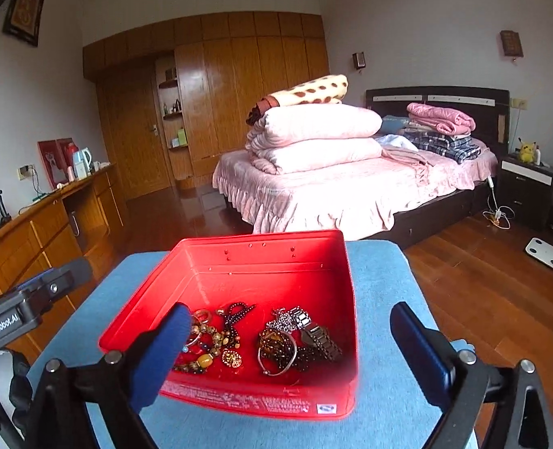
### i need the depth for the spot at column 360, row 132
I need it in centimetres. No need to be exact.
Roughly 120 cm from the viewpoint.

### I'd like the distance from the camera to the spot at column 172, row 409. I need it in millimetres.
Roughly 181 mm from the viewpoint.

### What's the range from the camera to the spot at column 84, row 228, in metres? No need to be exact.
I'd estimate 1.55 m.

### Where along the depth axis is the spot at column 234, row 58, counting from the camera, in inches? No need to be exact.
Somewhere near 113 in.

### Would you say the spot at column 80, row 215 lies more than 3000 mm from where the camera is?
No.

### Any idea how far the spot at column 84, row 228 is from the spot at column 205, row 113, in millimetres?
I'd say 2179 mm.

